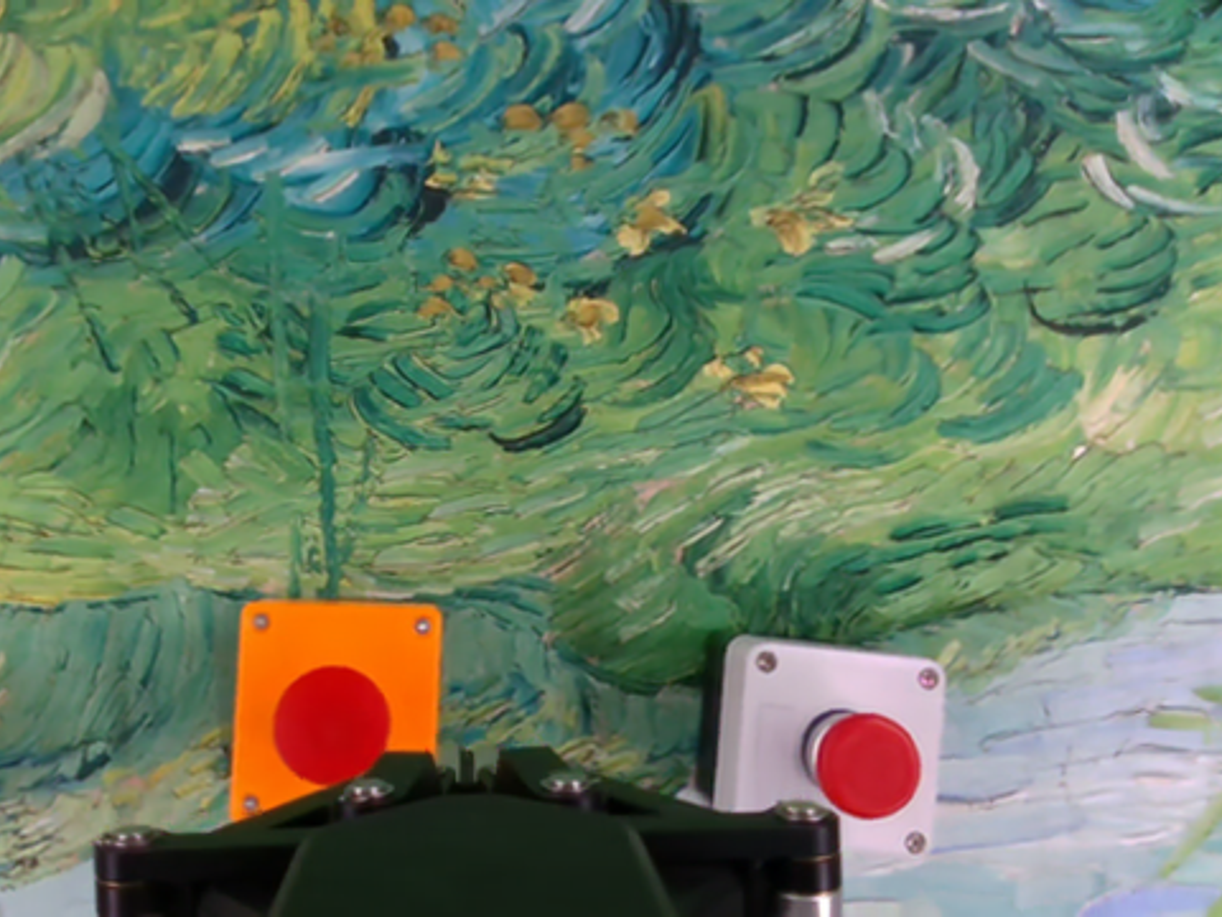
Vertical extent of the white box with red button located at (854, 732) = 3.8 in
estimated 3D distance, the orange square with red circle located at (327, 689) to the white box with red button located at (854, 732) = 7.0 in
